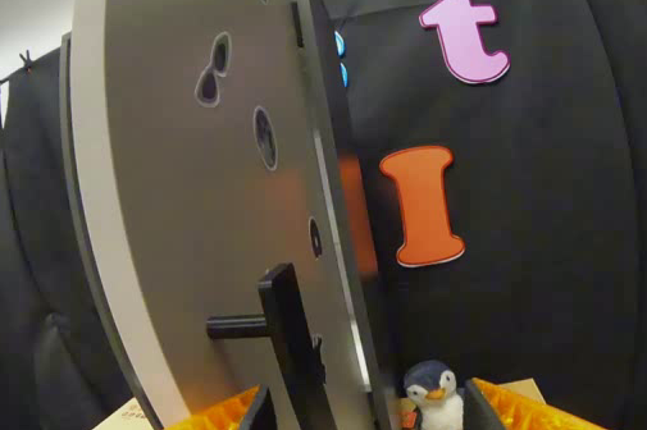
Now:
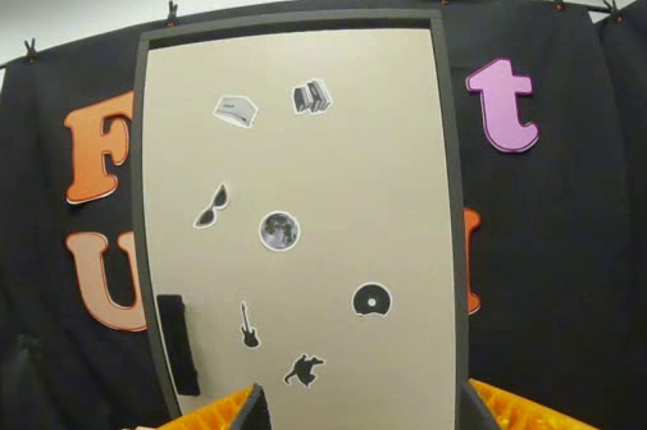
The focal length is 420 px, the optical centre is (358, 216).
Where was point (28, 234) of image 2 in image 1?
[49, 223]
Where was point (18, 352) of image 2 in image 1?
[40, 340]
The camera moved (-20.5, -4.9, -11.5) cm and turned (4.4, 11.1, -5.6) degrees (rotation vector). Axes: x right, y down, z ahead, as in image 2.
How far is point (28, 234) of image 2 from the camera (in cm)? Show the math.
In image 1: (49, 223)
Lens distortion: too large to triangulate
Depth ≈ 88.6 cm
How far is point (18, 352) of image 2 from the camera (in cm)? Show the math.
In image 1: (40, 340)
Lens distortion: too large to triangulate
Depth ≈ 81.1 cm
